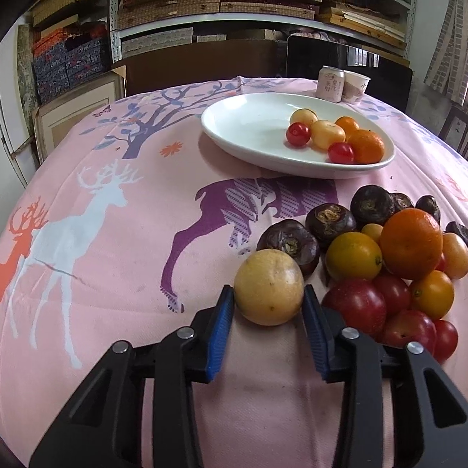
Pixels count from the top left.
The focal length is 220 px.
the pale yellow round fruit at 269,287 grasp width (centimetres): 3.6
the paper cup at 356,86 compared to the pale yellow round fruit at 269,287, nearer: pale yellow round fruit
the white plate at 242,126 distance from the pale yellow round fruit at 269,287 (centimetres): 25.5
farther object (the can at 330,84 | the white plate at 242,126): can
